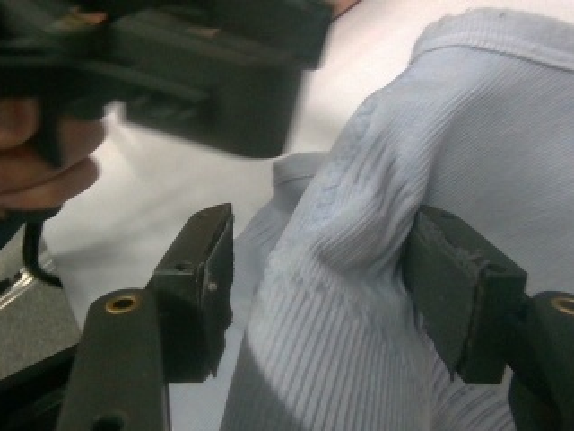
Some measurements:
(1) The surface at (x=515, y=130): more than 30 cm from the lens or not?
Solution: no
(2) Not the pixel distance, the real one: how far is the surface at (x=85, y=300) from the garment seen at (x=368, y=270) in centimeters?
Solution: Close to 23.0 cm.
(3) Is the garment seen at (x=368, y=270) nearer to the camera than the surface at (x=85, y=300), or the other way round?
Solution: The garment seen at (x=368, y=270) is closer to the camera.
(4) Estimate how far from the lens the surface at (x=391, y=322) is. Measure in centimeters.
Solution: Maybe 9.1 cm.
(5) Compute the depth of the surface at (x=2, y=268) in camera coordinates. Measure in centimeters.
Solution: It's 125.0 cm away.
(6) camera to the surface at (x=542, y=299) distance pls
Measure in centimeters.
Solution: The depth is 6.8 cm.
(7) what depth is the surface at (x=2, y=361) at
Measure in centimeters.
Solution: Looks like 109.8 cm.
